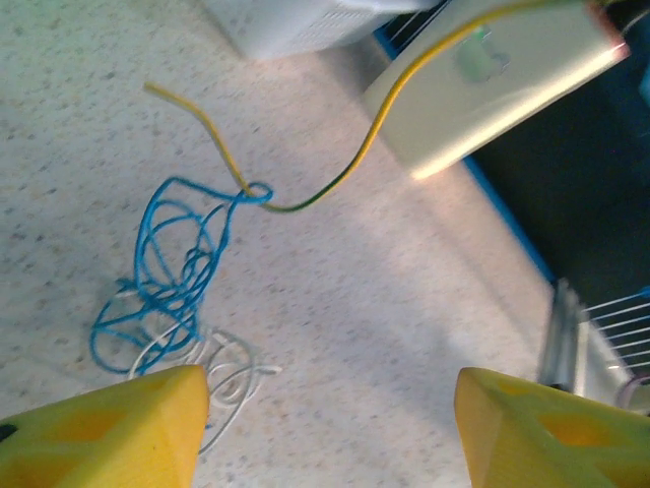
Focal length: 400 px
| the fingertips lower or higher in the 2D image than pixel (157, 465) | Higher. |
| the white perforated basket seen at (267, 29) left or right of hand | Left. |
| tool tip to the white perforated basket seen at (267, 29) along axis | 27 centimetres. |
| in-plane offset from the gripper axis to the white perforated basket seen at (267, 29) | 5 centimetres to the left / 8 centimetres up. |
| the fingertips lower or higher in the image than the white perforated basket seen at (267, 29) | Lower. |
